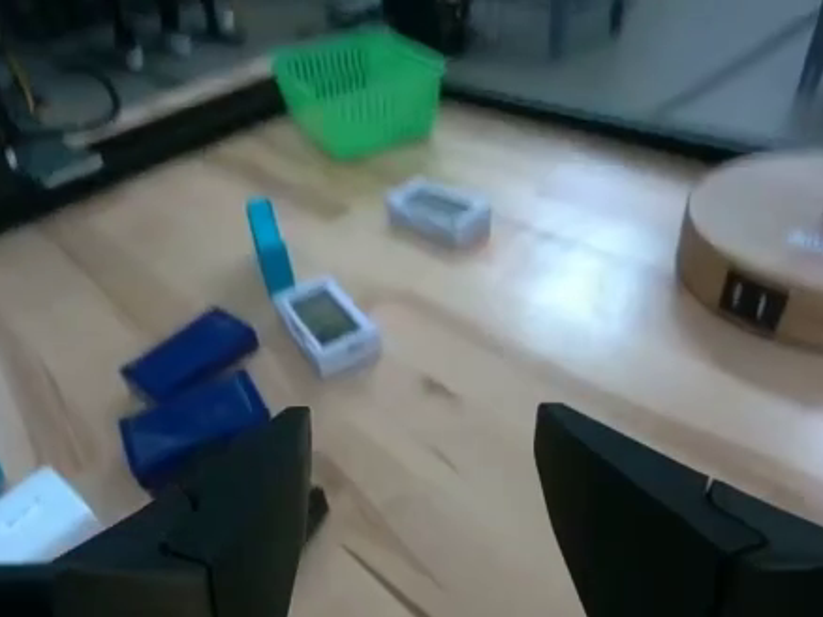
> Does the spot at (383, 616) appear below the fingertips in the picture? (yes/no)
Yes.
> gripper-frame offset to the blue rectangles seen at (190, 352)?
Left 10.4 cm; down 5.8 cm; forward 18.5 cm.
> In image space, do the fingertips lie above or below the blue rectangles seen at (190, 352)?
Below.
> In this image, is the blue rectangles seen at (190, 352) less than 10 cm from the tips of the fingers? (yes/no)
No.
